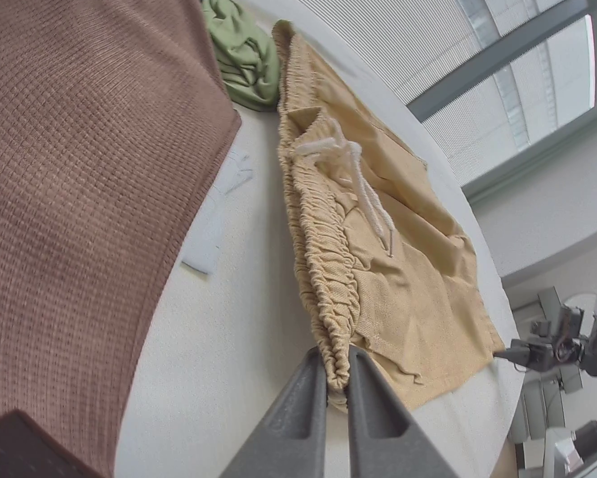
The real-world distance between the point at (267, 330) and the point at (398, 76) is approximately 145 cm.
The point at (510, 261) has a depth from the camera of 142 cm.
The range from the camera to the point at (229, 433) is 8 cm.
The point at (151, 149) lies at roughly 8 cm from the camera.
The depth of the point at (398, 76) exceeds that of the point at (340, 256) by 94 cm.
